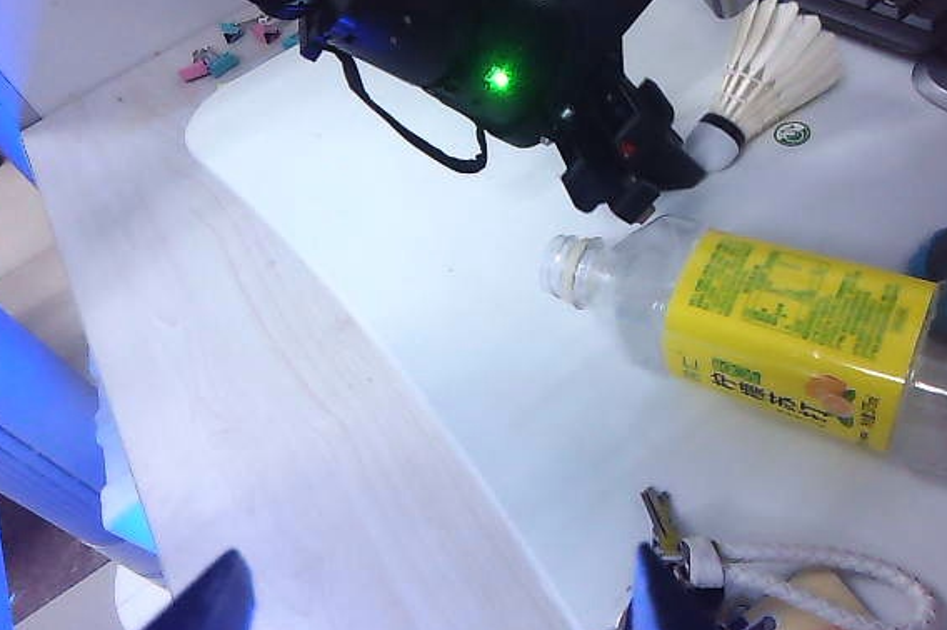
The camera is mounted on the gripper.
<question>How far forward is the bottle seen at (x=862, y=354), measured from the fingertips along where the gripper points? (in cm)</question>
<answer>14.1cm more.</answer>
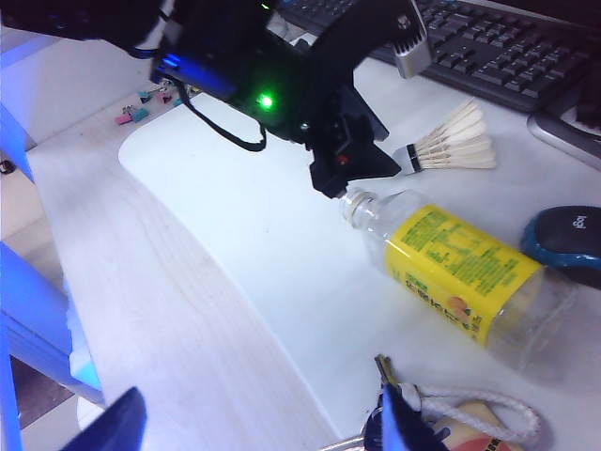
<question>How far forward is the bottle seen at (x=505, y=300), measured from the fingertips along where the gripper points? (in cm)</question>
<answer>12.9cm more.</answer>
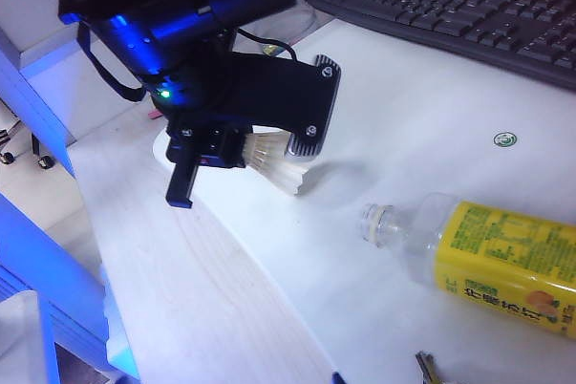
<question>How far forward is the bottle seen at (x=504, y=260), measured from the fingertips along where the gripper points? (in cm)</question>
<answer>14.2cm more.</answer>
